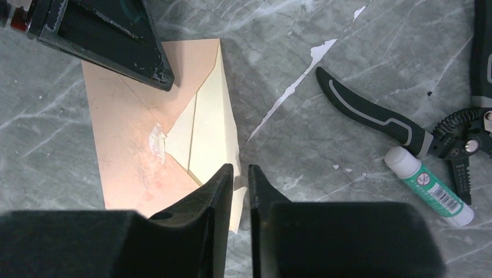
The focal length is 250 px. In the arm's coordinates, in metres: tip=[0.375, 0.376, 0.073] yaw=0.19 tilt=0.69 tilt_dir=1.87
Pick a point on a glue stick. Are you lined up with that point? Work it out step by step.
Glue stick: at (429, 186)
Spot straight below the gripper: (250, 147)
Offset right in the picture ≈ 0.135 m
Offset up in the picture ≈ -0.023 m
Picture right, in the arm's axes = (cos(yaw), sin(yaw)) = (cos(0.19), sin(0.19)) = (0.982, 0.189)
Picture up, in the arm's axes = (-sin(yaw), cos(yaw)) = (-0.189, 0.982)
Move = offset right × picture right + offset up × picture up = 0.135 × (0.982, 0.189) + (-0.023) × (-0.189, 0.982) = (0.137, 0.003) m
Goal = tip + move = (0.375, 0.376) + (0.137, 0.003) = (0.512, 0.379) m
Distance to move = √(0.137² + 0.003²) = 0.137 m
Lined up (within 0.02 m)? 0.137 ≥ 0.02, so no
